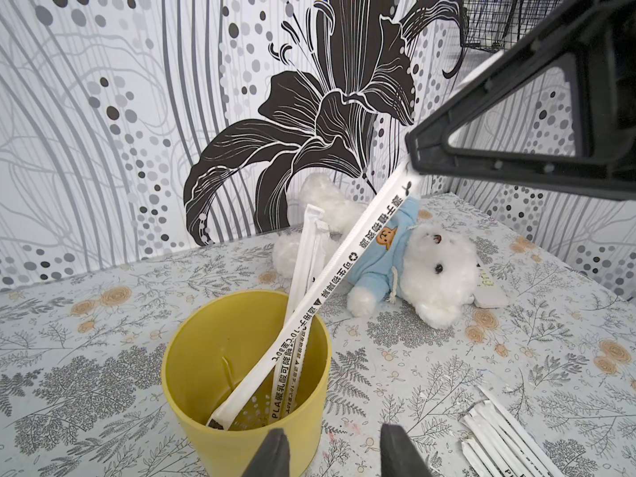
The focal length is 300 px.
One person says the teddy at 436,272 is left of the gripped straw at 338,263 in the camera view; another says right. Which word did the correct person use: right or left?
right
Which object has less sideways clearance from the picture's left border, the teddy at 436,272 or the gripped straw at 338,263?
the gripped straw
With +z pointing forward from the camera, does the gripped straw at 338,263 have the lesser z coordinate compared with the teddy at 436,272?
yes
